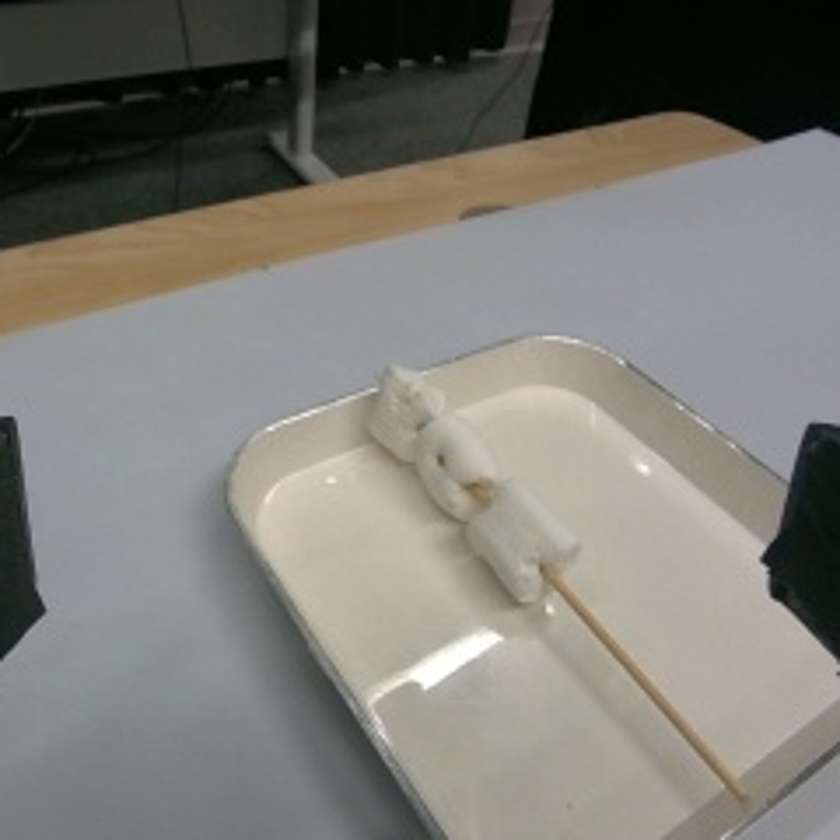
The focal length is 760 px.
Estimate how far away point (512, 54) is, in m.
2.422
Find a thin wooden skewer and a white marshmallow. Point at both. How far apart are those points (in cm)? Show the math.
Thin wooden skewer: at (547, 568), depth ≈ 20.2 cm
White marshmallow: at (516, 533), depth ≈ 20.4 cm
Offset across the image ≈ 1.2 cm
Depth offset = 20.4 − 20.2 = 0.2 cm
Distance = √(offset across the image² + depth offset²) = √(1.2² + 0.2²) = 1.2 cm
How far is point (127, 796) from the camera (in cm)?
17.1
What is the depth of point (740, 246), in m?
0.366
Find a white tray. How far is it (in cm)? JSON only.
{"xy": [533, 750], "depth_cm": 18.1}
